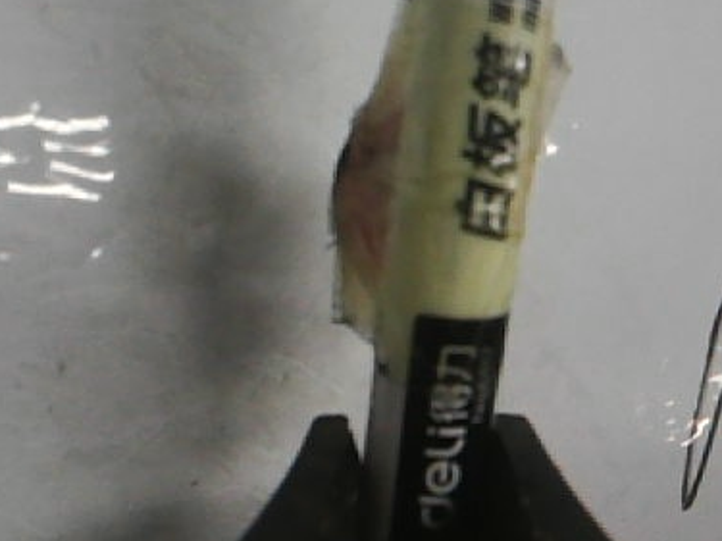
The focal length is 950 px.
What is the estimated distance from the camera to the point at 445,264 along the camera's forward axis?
90 mm

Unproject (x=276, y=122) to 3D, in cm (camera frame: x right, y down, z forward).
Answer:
(-1.3, -2.3, 14.8)

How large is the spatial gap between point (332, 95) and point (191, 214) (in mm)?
30

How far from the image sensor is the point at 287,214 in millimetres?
153

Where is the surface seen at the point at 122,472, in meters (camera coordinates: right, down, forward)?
(-0.035, 0.030, 0.147)

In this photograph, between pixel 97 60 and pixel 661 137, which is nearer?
pixel 97 60

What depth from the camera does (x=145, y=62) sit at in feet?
0.446

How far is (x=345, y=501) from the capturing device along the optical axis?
0.093m

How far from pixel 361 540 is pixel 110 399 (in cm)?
5.9

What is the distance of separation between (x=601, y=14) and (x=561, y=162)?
1.19 inches

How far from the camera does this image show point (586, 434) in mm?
202

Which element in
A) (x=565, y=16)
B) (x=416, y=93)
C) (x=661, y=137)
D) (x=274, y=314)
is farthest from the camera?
(x=661, y=137)

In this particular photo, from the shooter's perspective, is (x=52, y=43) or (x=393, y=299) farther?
(x=52, y=43)

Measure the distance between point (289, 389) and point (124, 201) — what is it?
4.3cm

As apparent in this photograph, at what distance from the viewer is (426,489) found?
97 millimetres

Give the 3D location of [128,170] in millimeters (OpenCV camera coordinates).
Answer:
(-33, -14, 138)

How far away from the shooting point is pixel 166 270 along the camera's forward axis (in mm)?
144

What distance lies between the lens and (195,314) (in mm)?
148

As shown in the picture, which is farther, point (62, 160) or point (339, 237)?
point (62, 160)

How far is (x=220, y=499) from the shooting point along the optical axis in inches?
6.19

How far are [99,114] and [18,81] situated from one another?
0.037 ft

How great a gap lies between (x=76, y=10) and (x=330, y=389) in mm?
73

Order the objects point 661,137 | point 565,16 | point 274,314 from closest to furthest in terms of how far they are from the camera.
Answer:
point 274,314 → point 565,16 → point 661,137
